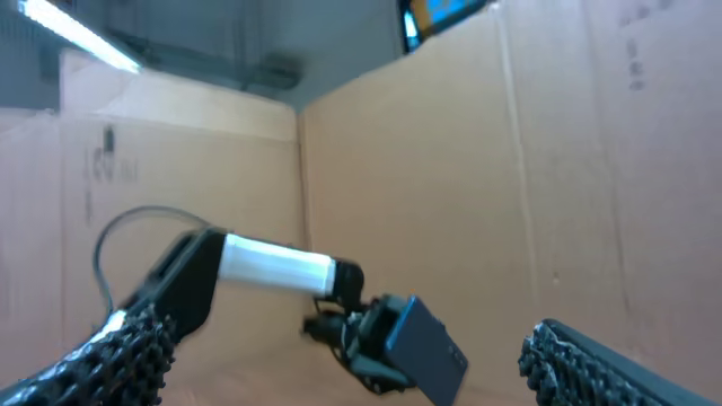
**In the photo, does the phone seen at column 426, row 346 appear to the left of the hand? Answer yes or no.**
No

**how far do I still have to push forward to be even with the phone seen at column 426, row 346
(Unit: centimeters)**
About 25.2 cm

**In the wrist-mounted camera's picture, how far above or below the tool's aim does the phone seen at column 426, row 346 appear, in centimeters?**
26.6 cm down

